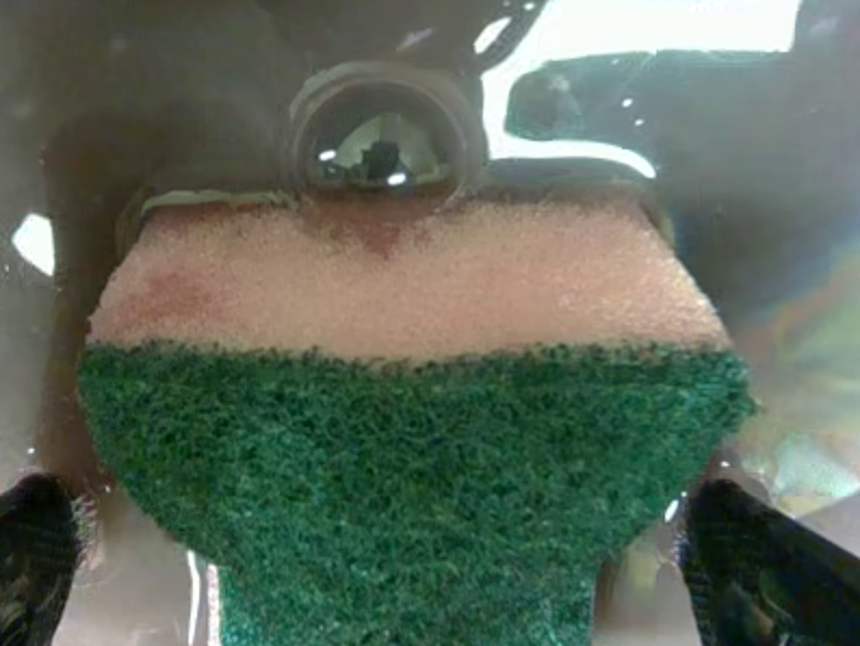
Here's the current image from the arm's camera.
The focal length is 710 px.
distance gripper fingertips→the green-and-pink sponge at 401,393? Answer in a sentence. The gap from the gripper tips to the green-and-pink sponge at 401,393 is around 3.9 cm.
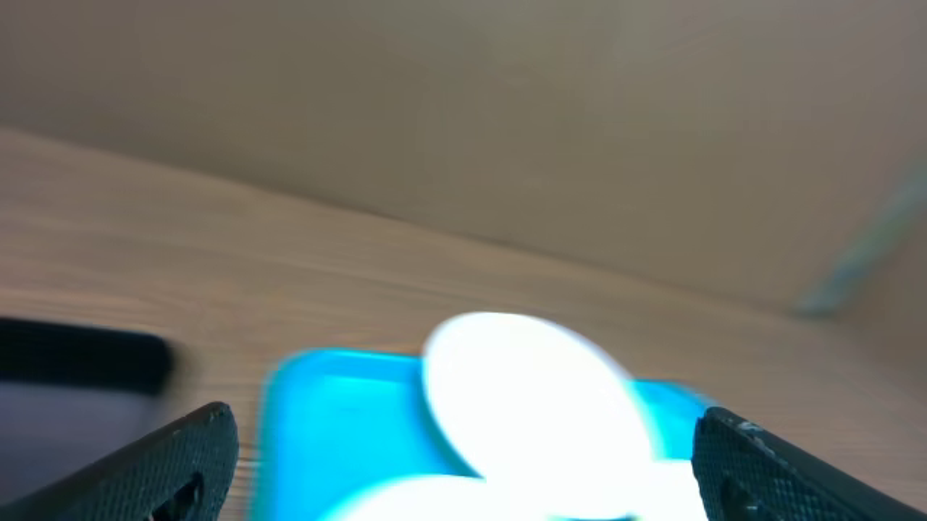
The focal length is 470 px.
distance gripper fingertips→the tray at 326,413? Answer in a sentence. The gap from the gripper tips to the tray at 326,413 is around 24.5 cm.
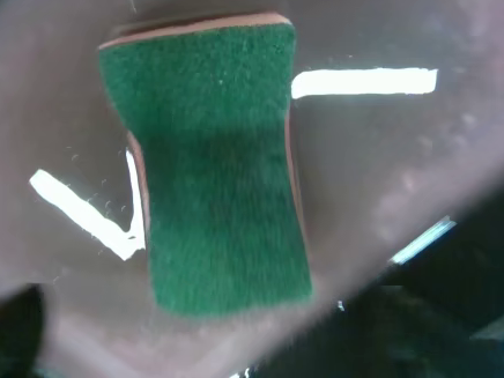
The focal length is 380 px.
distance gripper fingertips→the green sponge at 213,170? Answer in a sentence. The gap from the gripper tips to the green sponge at 213,170 is around 3.7 cm.
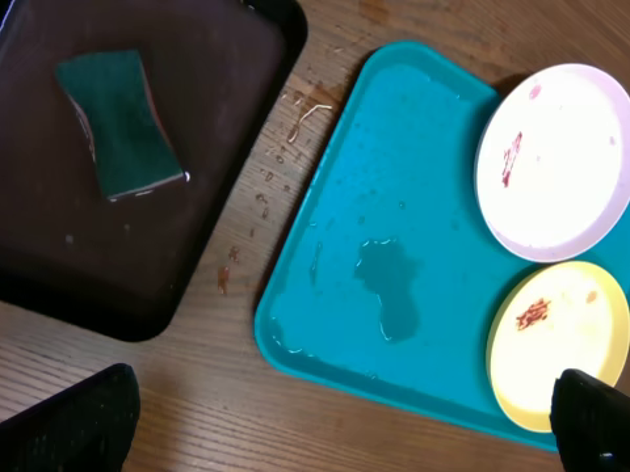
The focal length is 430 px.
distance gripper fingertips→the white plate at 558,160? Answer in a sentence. The gap from the gripper tips to the white plate at 558,160 is around 40.3 cm.
